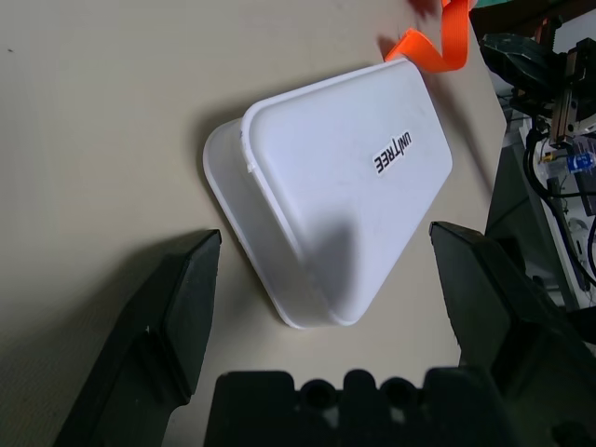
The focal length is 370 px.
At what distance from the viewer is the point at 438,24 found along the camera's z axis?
39.5 cm

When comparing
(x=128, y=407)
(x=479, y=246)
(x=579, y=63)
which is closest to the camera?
(x=128, y=407)

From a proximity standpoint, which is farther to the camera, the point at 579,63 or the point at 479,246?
the point at 579,63

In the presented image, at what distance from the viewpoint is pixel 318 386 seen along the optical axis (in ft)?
0.211

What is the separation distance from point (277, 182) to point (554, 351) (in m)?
0.079

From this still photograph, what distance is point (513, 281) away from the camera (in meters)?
0.090

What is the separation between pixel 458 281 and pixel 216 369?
81 millimetres

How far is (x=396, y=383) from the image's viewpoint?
6.5cm

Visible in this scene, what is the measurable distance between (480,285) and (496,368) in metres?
0.020

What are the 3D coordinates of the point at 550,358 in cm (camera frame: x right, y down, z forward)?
(5.2, 2.8, 7.6)

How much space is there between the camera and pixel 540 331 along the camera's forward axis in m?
0.078

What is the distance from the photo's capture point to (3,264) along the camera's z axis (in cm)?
8.1

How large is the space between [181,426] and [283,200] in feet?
0.243

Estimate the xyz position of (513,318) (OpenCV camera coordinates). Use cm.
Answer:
(4.7, 2.1, 8.1)

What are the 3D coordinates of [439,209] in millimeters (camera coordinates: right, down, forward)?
(120, -13, 318)

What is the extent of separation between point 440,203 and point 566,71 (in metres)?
0.160

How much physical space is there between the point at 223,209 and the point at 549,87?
0.340 metres

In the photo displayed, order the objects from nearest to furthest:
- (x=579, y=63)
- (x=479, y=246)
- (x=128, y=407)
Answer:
(x=128, y=407)
(x=479, y=246)
(x=579, y=63)

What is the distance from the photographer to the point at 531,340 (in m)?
0.080

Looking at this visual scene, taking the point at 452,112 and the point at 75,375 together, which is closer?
the point at 75,375

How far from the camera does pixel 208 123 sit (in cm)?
13.3

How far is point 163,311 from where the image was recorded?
0.081m
